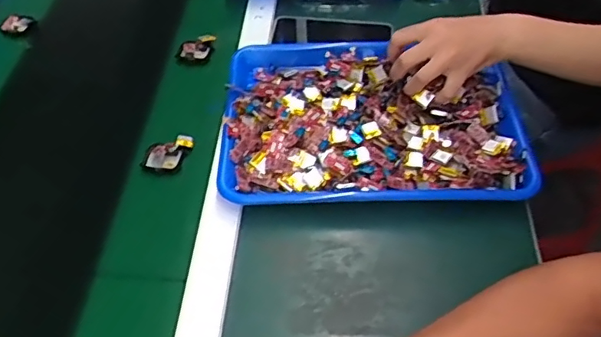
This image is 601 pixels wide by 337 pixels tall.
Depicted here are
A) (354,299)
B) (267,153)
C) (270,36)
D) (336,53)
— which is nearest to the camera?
(354,299)

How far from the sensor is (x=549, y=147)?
93.6 centimetres

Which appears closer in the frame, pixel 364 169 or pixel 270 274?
pixel 270 274

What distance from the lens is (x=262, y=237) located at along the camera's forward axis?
560 mm

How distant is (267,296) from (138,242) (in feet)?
0.61

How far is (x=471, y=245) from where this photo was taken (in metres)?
0.56

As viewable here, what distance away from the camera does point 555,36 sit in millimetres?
616

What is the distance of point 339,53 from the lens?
69.3cm

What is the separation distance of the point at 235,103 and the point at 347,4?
27.9 centimetres

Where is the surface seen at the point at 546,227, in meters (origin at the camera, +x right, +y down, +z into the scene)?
(0.498, 0.119, 1.138)

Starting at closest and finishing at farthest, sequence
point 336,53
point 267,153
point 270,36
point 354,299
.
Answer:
point 354,299
point 267,153
point 336,53
point 270,36

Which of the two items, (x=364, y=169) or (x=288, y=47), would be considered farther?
(x=288, y=47)

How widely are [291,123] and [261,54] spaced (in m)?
0.13

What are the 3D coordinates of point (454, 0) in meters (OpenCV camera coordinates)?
(0.219, -0.240, 0.800)

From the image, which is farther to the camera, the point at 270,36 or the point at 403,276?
the point at 270,36

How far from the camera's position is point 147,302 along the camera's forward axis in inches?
20.96

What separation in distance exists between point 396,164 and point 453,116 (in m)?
0.10

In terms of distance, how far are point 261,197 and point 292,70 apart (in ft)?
0.68

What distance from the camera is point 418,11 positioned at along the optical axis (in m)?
0.82

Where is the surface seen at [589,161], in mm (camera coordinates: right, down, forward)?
(539, -12, 1046)

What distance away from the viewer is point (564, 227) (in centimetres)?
114.2

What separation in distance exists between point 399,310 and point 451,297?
5.6 centimetres

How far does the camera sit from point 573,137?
0.93m
